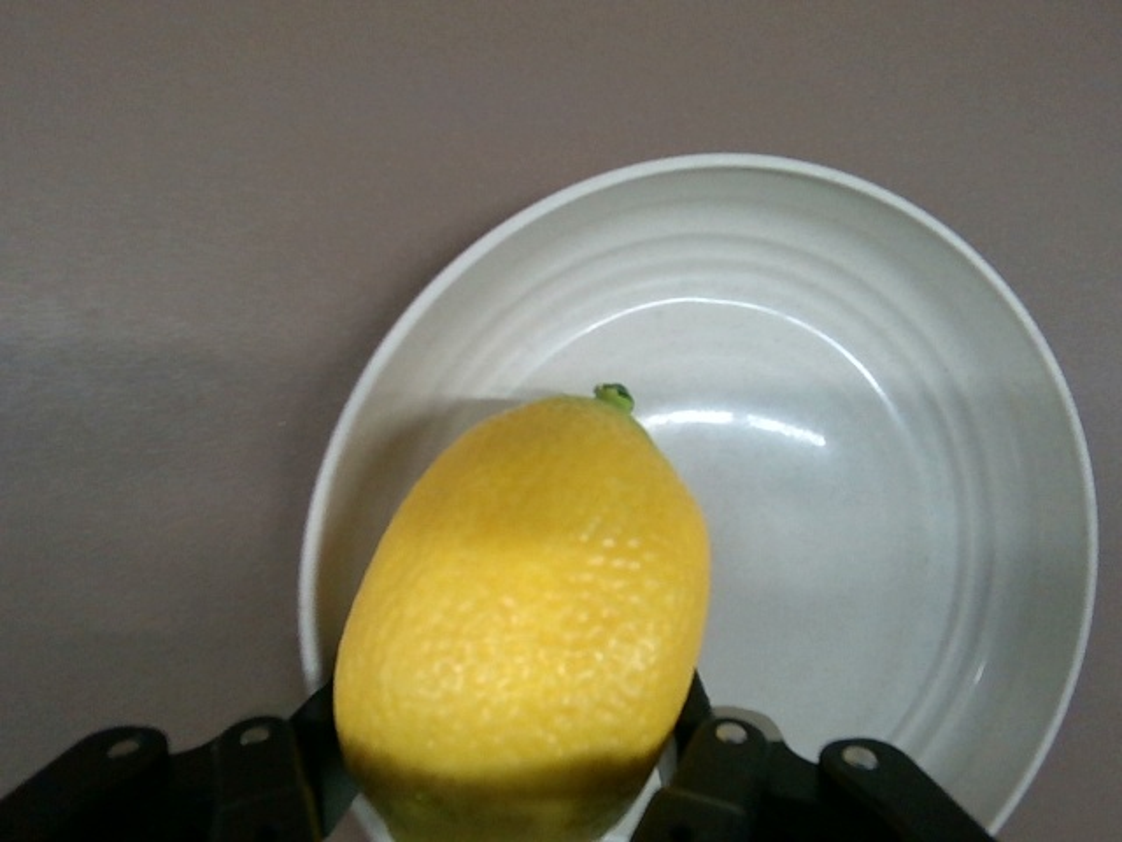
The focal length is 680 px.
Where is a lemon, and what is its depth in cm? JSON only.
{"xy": [519, 648], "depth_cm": 10.0}
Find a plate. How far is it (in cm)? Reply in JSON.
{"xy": [851, 390], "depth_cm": 17.8}
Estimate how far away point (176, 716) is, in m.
0.159
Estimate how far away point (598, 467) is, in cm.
11.6
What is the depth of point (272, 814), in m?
0.086
